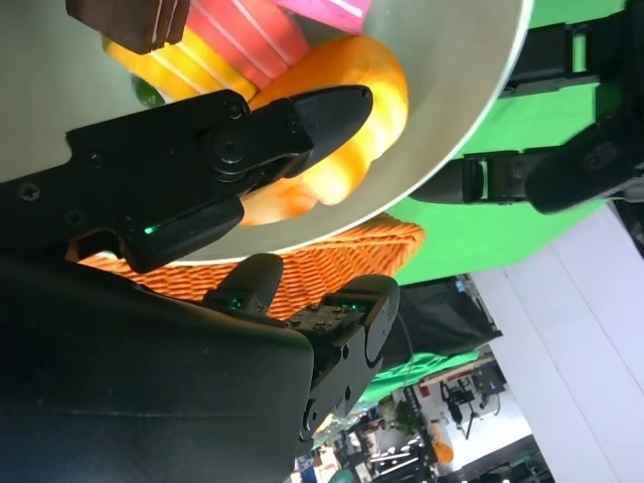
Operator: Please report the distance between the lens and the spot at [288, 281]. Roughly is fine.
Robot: 401 mm
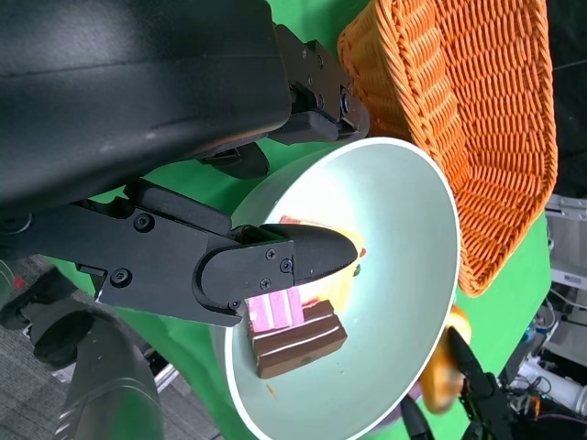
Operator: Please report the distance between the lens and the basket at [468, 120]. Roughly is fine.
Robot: 377 mm
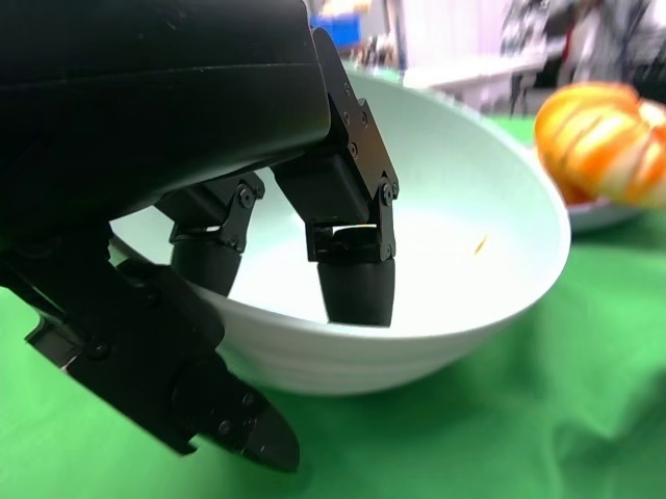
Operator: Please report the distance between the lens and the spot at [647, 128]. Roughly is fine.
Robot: 249 mm
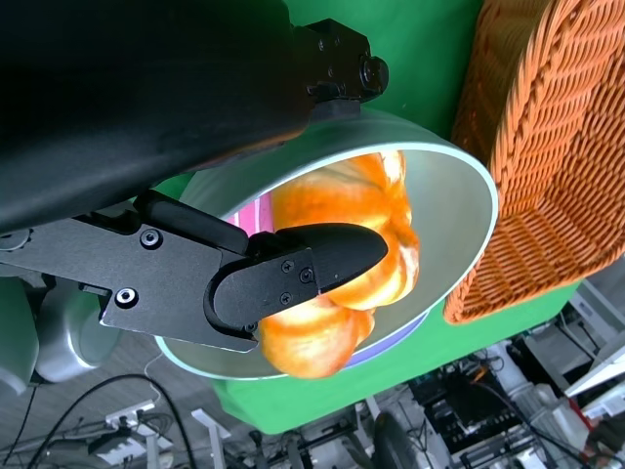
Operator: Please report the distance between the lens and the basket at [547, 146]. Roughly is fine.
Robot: 316 mm
